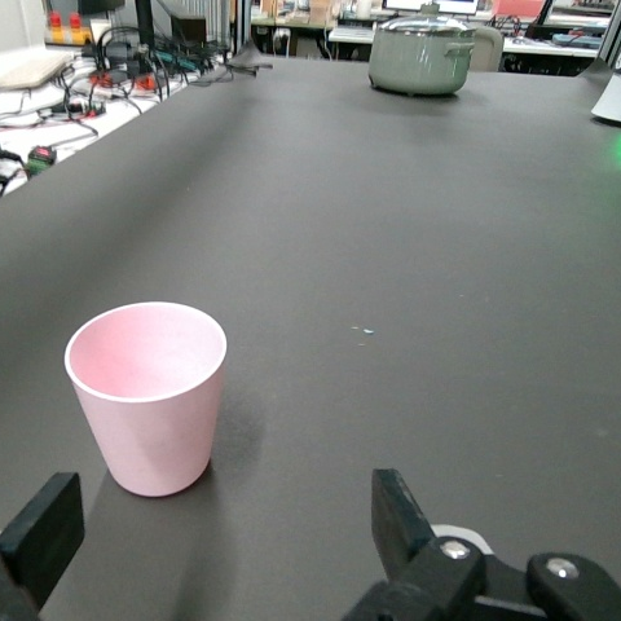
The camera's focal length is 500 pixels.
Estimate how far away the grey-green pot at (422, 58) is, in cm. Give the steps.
True size: about 23.6 cm
Edge pixels: (373, 38), (471, 58)
Size in pixels = sqrt((471 - 373)^2 + (58 - 38)^2) = 100 px
Distance = focal length * true size / size in pixels = 500 * 23.6 / 100 = 118.0 cm
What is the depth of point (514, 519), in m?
0.263
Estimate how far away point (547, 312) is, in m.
0.433
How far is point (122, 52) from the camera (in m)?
1.300
